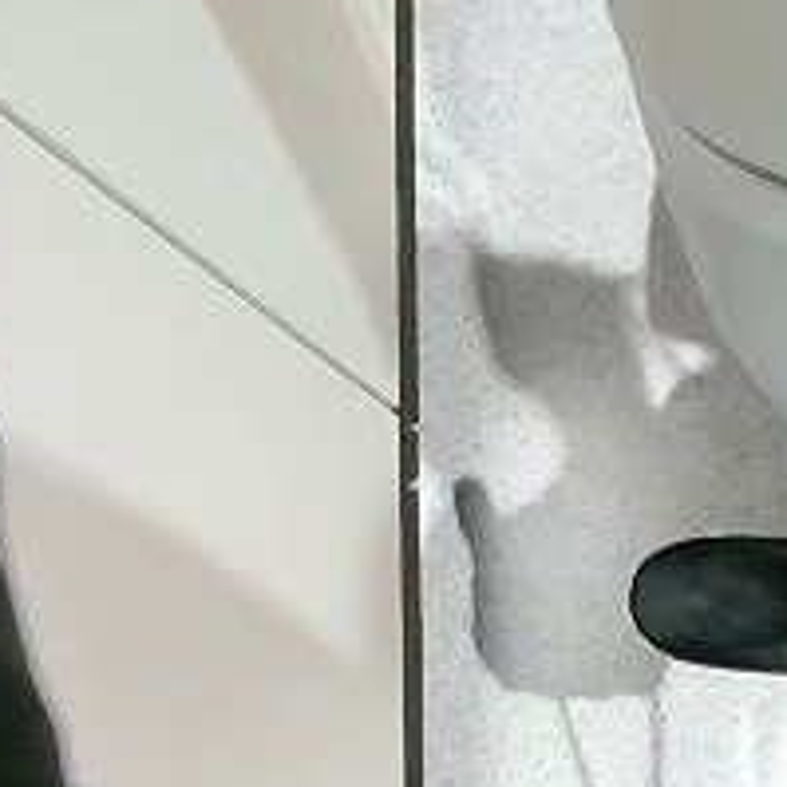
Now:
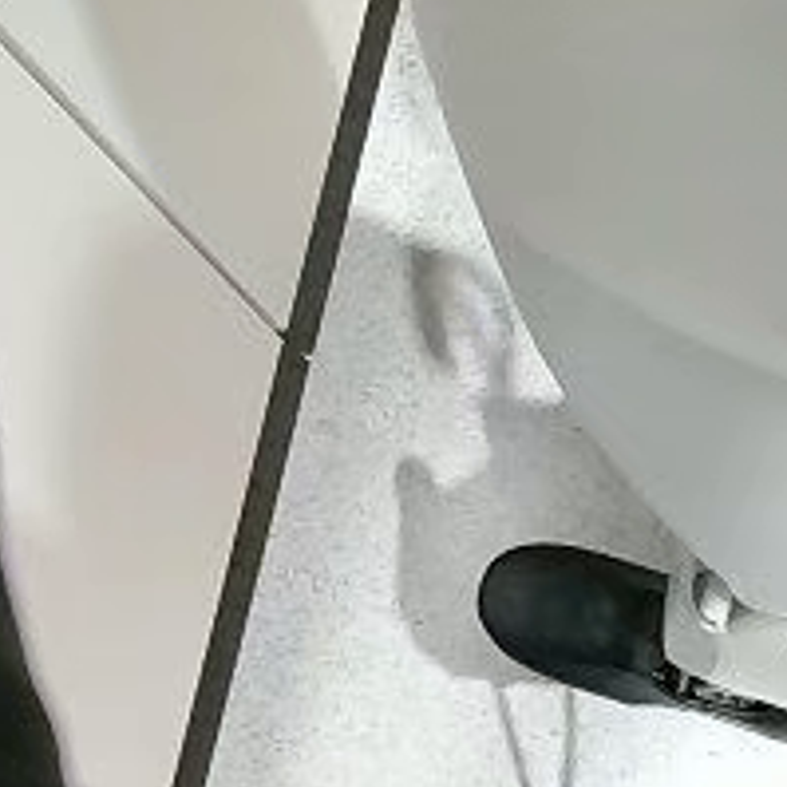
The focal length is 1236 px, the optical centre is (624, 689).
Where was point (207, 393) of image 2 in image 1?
[349, 485]
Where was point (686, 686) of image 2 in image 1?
out of view
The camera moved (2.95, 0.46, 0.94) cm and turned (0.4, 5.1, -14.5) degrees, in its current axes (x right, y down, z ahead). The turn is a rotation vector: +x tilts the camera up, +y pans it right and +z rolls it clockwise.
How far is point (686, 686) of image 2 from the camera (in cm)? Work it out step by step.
In image 1: out of view, so can't triangulate
Estimated depth ≈ 58.2 cm
